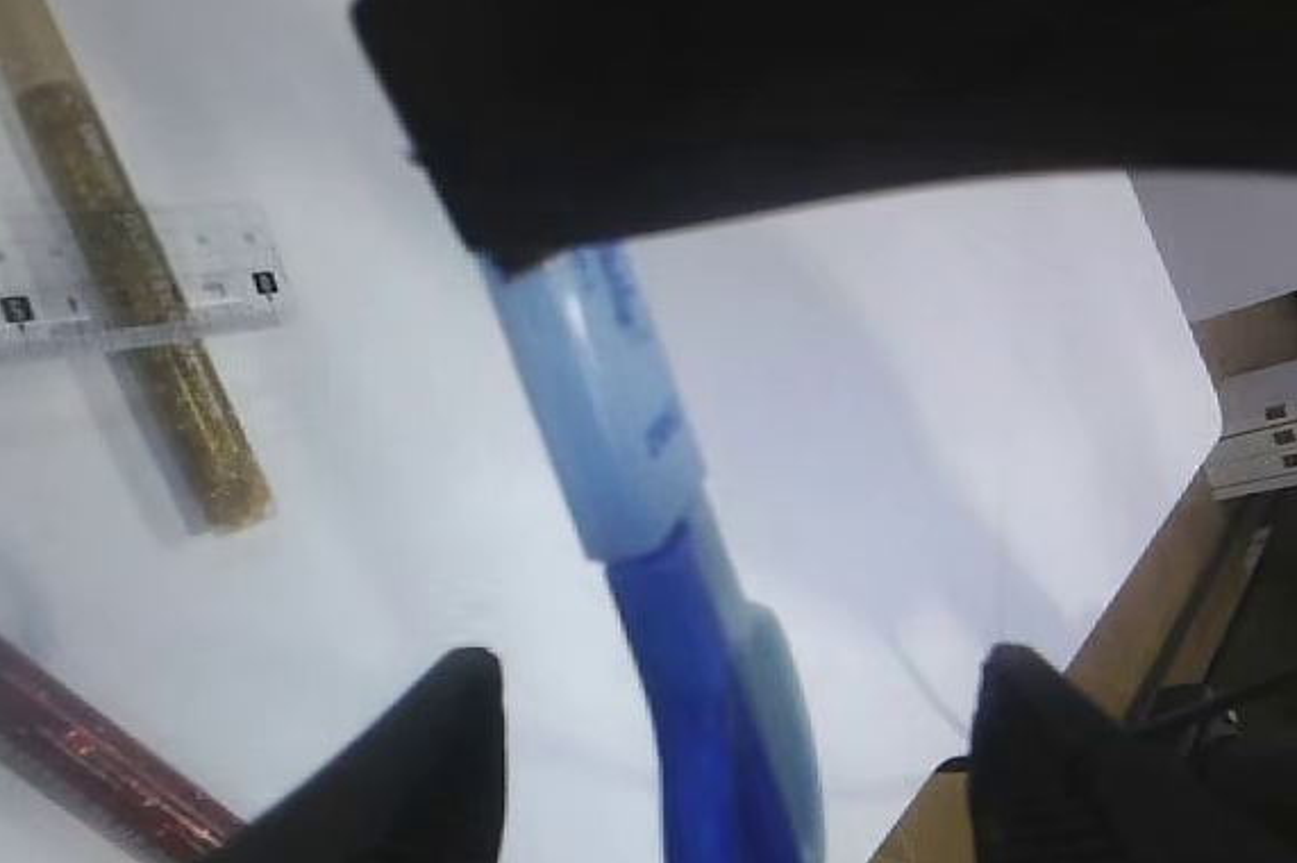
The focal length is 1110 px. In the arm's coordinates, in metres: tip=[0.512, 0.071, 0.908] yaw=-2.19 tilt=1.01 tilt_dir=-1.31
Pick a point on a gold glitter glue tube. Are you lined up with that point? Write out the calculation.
Gold glitter glue tube: pixel (116, 239)
Going straight down, the gripper lands at: (190, 767)
Offset right in the image ≈ -0.032 m
Offset up in the image ≈ 0.101 m
Image right, in the arm's axes = (cos(yaw), sin(yaw)) = (cos(-2.19), sin(-2.19)) = (-0.580, -0.814)
Image up, in the arm's axes = (-sin(yaw), cos(yaw)) = (0.814, -0.580)
Move = offset right × image right + offset up × image up = -0.032 × (-0.580, -0.814) + 0.101 × (0.814, -0.580) = (0.101, -0.033) m
New position = tip + move = (0.512, 0.071) + (0.101, -0.033) = (0.613, 0.038) m
Distance to move = √(0.101² + (-0.033)²) = 0.106 m
Lined up (within 0.02 m)? 0.106 ≥ 0.02, so no
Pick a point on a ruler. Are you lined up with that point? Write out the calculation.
Ruler: pixel (51, 316)
Going straight down, the gripper lands at: (190, 767)
Offset right in the image ≈ -0.040 m
Offset up in the image ≈ 0.081 m
Image right, in the arm's axes = (cos(yaw), sin(yaw)) = (cos(-2.19), sin(-2.19)) = (-0.580, -0.814)
Image up, in the arm's axes = (-sin(yaw), cos(yaw)) = (0.814, -0.580)
Move = offset right × image right + offset up × image up = -0.040 × (-0.580, -0.814) + 0.081 × (0.814, -0.580) = (0.089, -0.014) m
New position = tip + move = (0.512, 0.071) + (0.089, -0.014) = (0.601, 0.057) m
Distance to move = √(0.089² + (-0.014)²) = 0.090 m
Lined up (within 0.02 m)? 0.090 ≥ 0.02, so no
